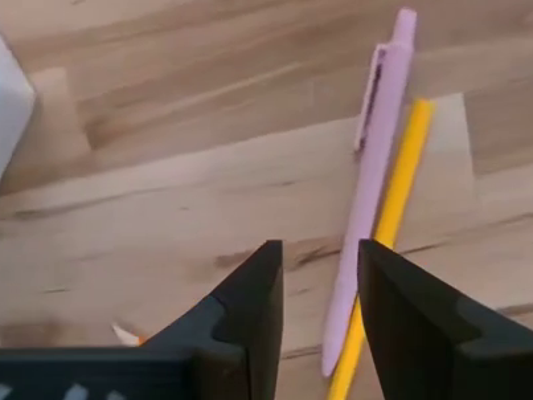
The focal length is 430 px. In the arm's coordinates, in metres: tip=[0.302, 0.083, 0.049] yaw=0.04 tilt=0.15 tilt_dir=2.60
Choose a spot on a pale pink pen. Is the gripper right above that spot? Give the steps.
Pale pink pen: at (377, 163)
Going straight down, the gripper lands at: (330, 189)
Gap right in the picture ≈ 0.016 m
Gap up in the picture ≈ 0.011 m
Picture right, in the arm's axes = (cos(yaw), sin(yaw)) = (cos(0.04), sin(0.04)) = (0.999, 0.040)
Picture up, in the arm's axes = (-sin(yaw), cos(yaw)) = (-0.040, 0.999)
Move = gap right × picture right + gap up × picture up = 0.016 × (0.999, 0.040) + 0.011 × (-0.040, 0.999) = (0.016, 0.012) m
Target = tip + move = (0.302, 0.083) + (0.016, 0.012) = (0.318, 0.095) m
Distance to move = √(0.016² + 0.012²) = 0.02000 m
Lined up (within 0.02 m)? 0.02000 ≥ 0.02, so no
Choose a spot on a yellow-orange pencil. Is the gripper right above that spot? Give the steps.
Yellow-orange pencil: at (389, 229)
Going straight down, the gripper lands at: (330, 189)
Gap right in the picture ≈ 0.022 m
Gap up in the picture ≈ -0.014 m
Picture right, in the arm's axes = (cos(yaw), sin(yaw)) = (cos(0.04), sin(0.04)) = (0.999, 0.040)
Picture up, in the arm's axes = (-sin(yaw), cos(yaw)) = (-0.040, 0.999)
Move = gap right × picture right + gap up × picture up = 0.022 × (0.999, 0.040) + (-0.014) × (-0.040, 0.999) = (0.023, -0.013) m
Target = tip + move = (0.302, 0.083) + (0.023, -0.013) = (0.325, 0.070) m
Distance to move = √(0.023² + (-0.013)²) = 0.026 m
Lined up (within 0.02 m)? 0.026 ≥ 0.02, so no
